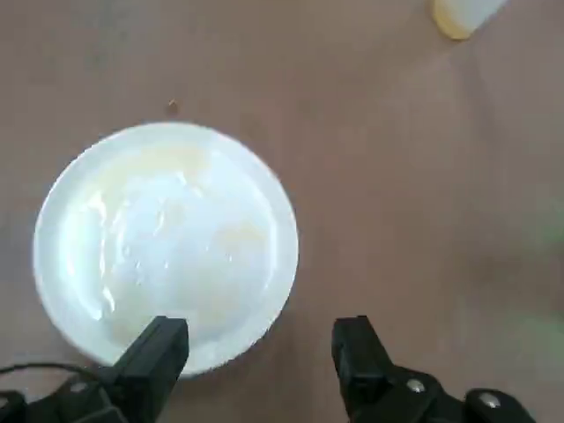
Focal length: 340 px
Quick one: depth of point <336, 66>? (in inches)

14.4 inches

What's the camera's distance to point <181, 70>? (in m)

0.294 meters

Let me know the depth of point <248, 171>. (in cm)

28.3 centimeters

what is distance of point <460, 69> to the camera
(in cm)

45.1 centimeters

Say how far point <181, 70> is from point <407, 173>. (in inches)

10.0 inches

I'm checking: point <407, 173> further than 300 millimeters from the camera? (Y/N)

Y

